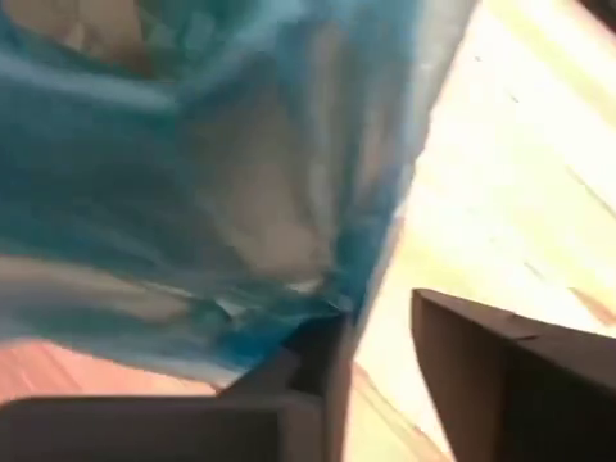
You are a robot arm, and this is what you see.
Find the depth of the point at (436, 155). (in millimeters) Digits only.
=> 300
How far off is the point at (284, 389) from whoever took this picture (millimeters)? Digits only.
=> 61
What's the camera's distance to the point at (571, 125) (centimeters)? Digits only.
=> 32
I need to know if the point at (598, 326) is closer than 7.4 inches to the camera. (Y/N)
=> N
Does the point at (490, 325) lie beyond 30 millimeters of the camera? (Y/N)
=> Y
